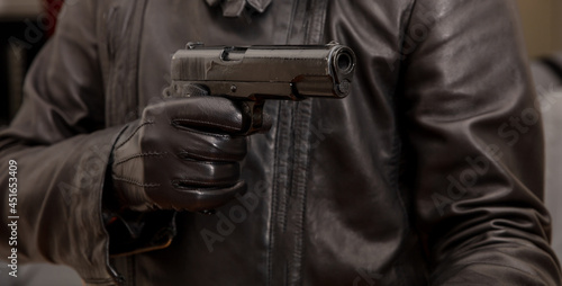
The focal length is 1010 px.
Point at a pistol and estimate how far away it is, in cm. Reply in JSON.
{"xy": [262, 73], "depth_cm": 94.1}
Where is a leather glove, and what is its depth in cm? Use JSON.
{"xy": [181, 155], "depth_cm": 100.0}
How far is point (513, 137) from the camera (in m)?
1.01
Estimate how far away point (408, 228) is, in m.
1.07
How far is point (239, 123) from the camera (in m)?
0.97
